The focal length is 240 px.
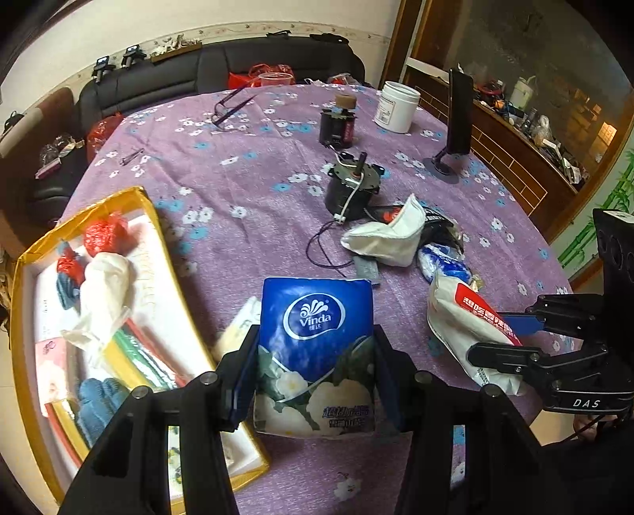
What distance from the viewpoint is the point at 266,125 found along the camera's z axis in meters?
0.404

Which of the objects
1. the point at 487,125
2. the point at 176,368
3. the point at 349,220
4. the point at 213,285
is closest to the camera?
the point at 176,368

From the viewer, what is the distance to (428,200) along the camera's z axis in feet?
1.125

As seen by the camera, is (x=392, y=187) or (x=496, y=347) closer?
(x=496, y=347)

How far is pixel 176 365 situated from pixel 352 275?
188 mm

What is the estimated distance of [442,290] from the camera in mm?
143

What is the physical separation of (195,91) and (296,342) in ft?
4.882

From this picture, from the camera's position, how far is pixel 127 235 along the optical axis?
21.1 centimetres

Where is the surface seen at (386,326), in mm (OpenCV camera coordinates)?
(66, 57, 220)

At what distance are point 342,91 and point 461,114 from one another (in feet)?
1.314

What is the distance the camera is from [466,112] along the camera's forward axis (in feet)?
1.017

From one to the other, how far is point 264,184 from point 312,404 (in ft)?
0.920

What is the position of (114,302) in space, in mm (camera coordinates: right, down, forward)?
(-185, 33, 165)

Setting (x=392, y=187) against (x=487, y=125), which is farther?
(x=487, y=125)

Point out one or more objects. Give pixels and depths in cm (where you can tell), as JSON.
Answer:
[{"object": "small motor", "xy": [352, 182], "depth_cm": 25.3}, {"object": "stand", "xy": [442, 171], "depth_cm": 40.4}, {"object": "white plastic bag", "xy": [105, 289]}, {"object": "red crumpled bag", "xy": [105, 234]}, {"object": "open yellow-rimmed box", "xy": [24, 285]}, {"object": "white jar", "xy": [396, 107], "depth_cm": 41.8}]

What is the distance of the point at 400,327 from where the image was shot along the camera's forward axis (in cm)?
22.1

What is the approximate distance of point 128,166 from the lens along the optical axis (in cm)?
30.4

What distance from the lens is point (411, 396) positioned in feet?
0.232
